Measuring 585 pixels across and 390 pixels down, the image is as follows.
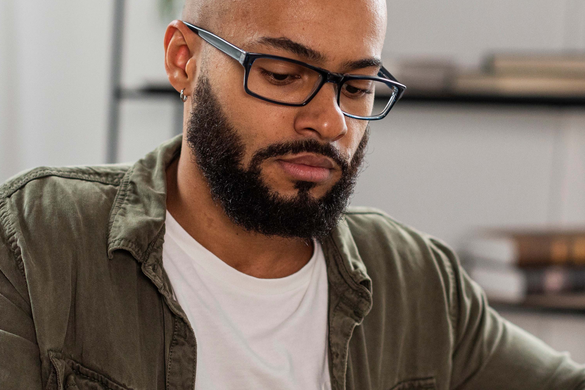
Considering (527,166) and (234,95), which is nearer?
(234,95)

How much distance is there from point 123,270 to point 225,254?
156 millimetres

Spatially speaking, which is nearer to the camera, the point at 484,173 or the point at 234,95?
the point at 234,95

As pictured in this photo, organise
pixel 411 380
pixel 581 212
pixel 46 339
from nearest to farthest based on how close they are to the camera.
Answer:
pixel 46 339 → pixel 411 380 → pixel 581 212

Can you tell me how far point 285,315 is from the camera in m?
1.39

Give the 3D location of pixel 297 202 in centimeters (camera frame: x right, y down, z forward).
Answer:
(1, 1, 135)

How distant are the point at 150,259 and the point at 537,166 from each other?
1.93 metres

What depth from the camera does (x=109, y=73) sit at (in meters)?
3.33

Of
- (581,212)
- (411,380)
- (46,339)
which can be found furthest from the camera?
(581,212)

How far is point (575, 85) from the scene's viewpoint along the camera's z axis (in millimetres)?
2712

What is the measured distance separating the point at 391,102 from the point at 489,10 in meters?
1.68

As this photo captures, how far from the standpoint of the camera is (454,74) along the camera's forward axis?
2.79 metres

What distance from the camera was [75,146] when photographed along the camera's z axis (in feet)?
11.1

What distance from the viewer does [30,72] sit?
3.34 metres

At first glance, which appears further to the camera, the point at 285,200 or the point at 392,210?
the point at 392,210

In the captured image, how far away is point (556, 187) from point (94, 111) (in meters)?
1.33

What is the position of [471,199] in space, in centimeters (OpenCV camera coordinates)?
(48, 1, 309)

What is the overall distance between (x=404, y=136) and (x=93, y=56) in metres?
0.93

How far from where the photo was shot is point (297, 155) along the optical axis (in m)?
1.33

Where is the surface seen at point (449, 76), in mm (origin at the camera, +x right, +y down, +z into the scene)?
(379, -286, 2792)

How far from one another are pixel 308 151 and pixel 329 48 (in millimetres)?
118

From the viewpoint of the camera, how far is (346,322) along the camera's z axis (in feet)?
4.58

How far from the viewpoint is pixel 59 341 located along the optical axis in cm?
121
